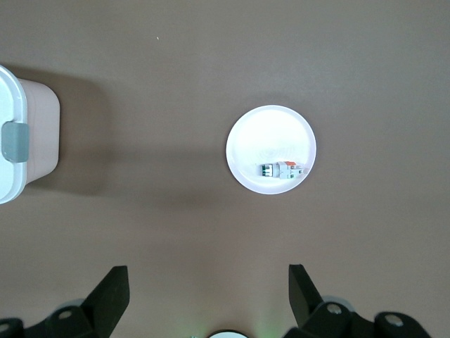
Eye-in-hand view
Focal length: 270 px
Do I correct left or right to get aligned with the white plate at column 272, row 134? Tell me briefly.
Right, no doubt.
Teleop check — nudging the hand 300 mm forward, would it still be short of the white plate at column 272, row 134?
yes
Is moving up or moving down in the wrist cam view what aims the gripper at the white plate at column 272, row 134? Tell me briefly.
Up, as the camera sees it.
